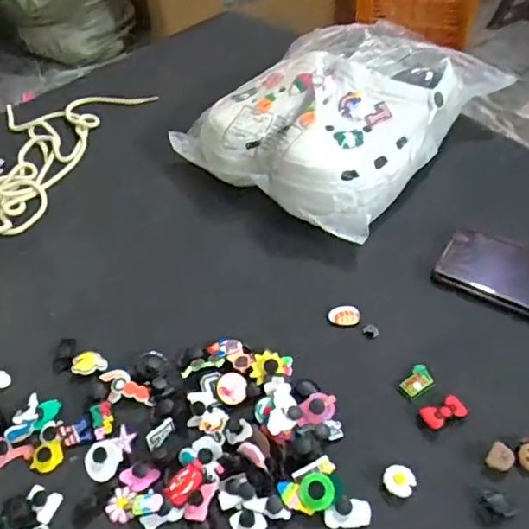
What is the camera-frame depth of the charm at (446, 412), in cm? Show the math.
Opposite edges: (423, 422), (463, 403)
Actual size across the view ≈ 3.4 cm
Size in pixels = sqrt((463 - 423)^2 + (422 - 403)^2) = 44 px
Focal length ≈ 540 px
Depth = focal length * actual size / size in pixels = 540 * 3.4 / 44 = 41.7 cm
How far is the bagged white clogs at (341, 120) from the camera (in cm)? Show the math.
Opposite edges: (168, 135), (514, 76)
Actual size across the view ≈ 38.8 cm
Size in pixels = sqrt((514 - 168)^2 + (135 - 76)^2) = 351 px
Depth = focal length * actual size / size in pixels = 540 * 38.8 / 351 = 59.7 cm
